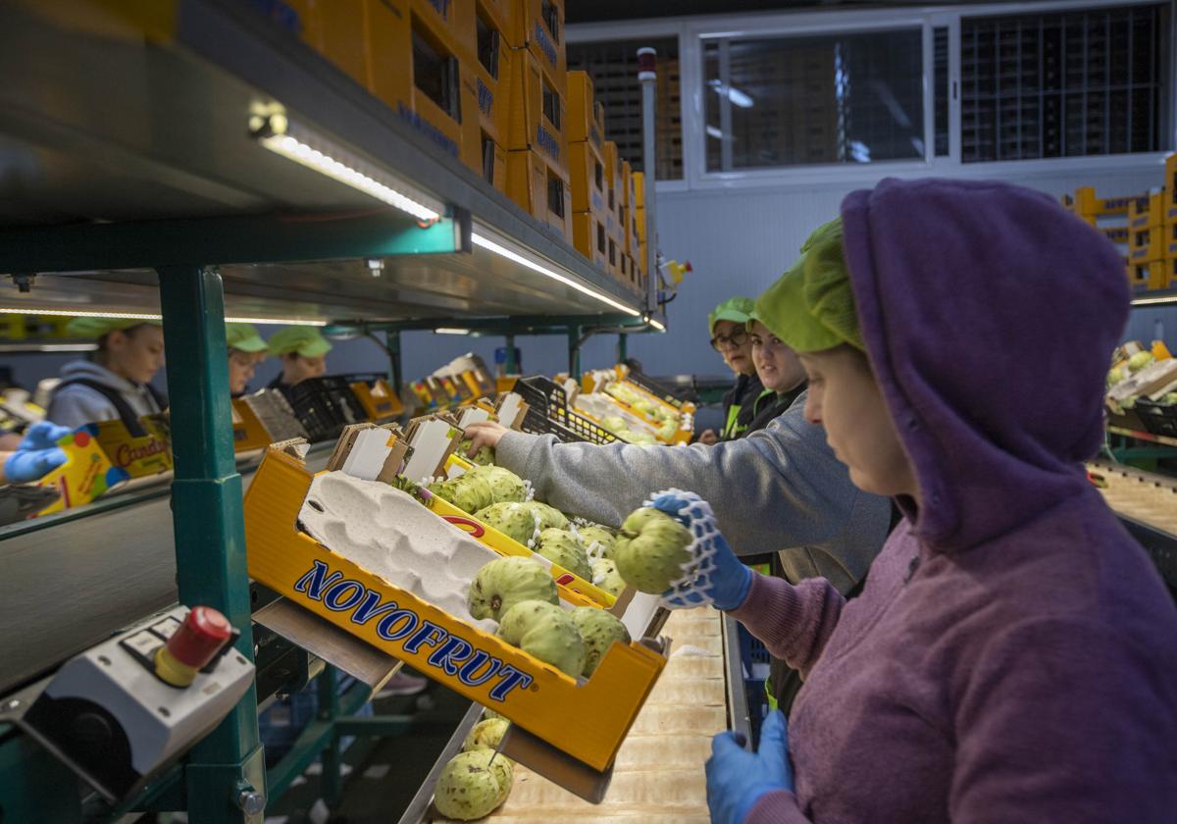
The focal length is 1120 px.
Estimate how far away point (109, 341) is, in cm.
233.0
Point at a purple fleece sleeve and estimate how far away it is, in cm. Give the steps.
Position in the image: (791, 617)
Edges: (743, 600), (832, 632)
Size in the image = √((832 - 743)² + (632 - 600)²) = 95 px
True size ≈ 9.0 cm
Distance from the camera = focal length × true size / size in the image = 1120 × 9.0 / 95 = 106.1 cm
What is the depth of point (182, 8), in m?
0.580
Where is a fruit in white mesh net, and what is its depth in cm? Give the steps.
Position in the image: (651, 549)
Edges: (647, 591), (655, 510)
Size in the image = √((655 - 647)² + (591 - 510)²) = 81 px
True size ≈ 7.4 cm
Distance from the camera = focal length × true size / size in the image = 1120 × 7.4 / 81 = 102.3 cm
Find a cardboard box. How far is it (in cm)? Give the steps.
Position in the image: (449, 634)
Edges: (245, 524), (630, 725)
Size in the image = √((630 - 245)² + (725 - 524)²) = 434 px
True size ≈ 38.4 cm
Distance from the camera = focal length × true size / size in the image = 1120 × 38.4 / 434 = 99.1 cm
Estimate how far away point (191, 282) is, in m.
0.959
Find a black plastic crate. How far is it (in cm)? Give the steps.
Position in the image: (557, 413)
Edges: (514, 385), (610, 442)
Size in the image = √((610 - 514)² + (442 - 385)²) = 112 px
True size ≈ 19.4 cm
Distance from the camera = focal length × true size / size in the image = 1120 × 19.4 / 112 = 194.0 cm
